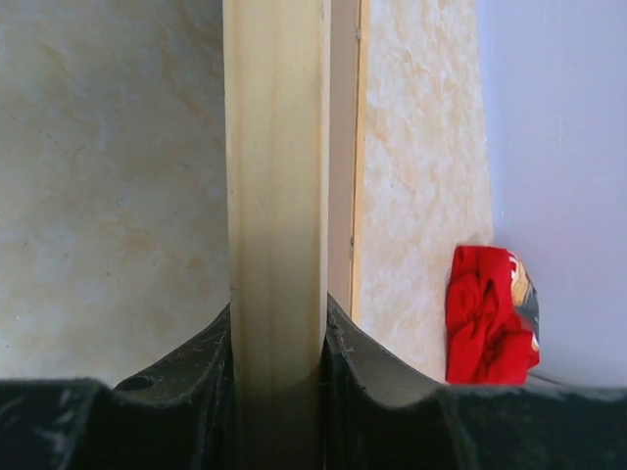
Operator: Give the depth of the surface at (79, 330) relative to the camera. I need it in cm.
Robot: roughly 25.7 cm
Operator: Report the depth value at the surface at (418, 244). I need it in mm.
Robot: roughly 539 mm
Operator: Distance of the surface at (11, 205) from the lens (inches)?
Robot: roughly 8.7 in
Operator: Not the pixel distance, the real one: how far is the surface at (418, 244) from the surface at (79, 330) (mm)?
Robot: roughly 399 mm
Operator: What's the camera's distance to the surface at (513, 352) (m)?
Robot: roughly 0.620 m
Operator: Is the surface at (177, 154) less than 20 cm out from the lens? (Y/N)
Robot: N
